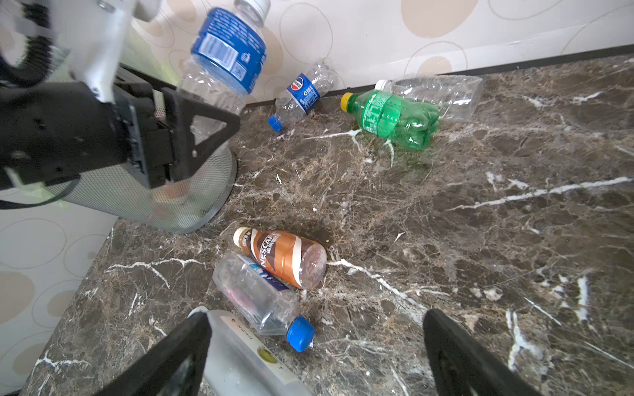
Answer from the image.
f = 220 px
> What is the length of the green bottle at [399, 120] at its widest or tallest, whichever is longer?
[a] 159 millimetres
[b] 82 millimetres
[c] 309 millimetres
a
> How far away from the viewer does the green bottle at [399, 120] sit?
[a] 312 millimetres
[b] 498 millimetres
a
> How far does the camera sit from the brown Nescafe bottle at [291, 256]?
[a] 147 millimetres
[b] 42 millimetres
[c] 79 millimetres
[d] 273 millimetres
d
